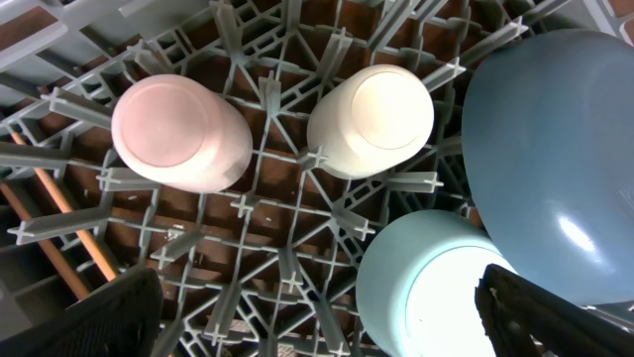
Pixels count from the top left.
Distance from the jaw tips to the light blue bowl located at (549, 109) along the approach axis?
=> 4.5 in.
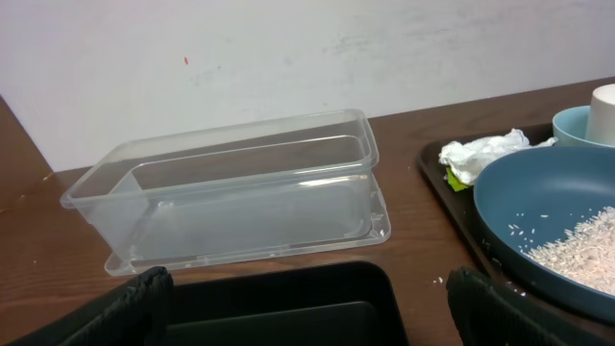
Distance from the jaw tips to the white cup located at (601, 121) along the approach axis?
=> 9.8 in.
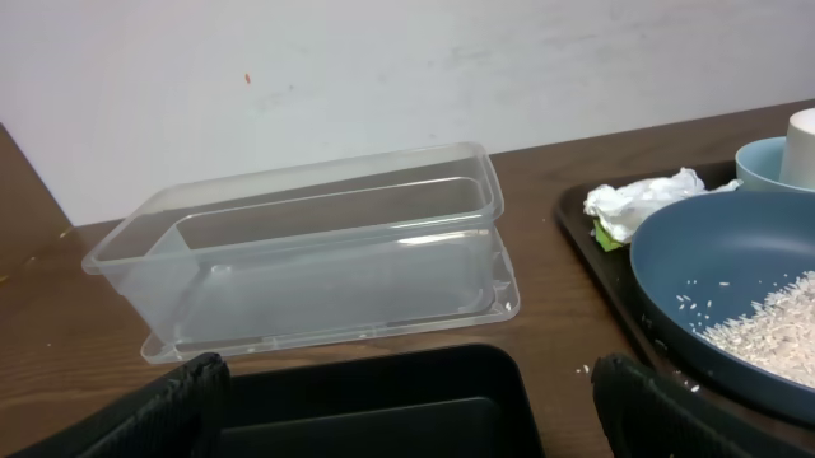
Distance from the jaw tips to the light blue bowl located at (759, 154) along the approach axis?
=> 11.9 in.
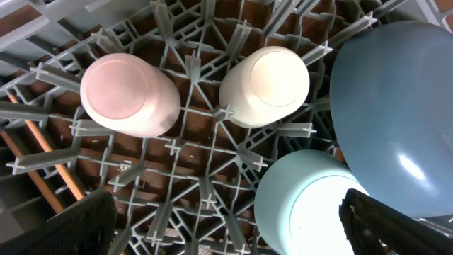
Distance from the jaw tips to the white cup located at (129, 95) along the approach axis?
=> 3.5 in.
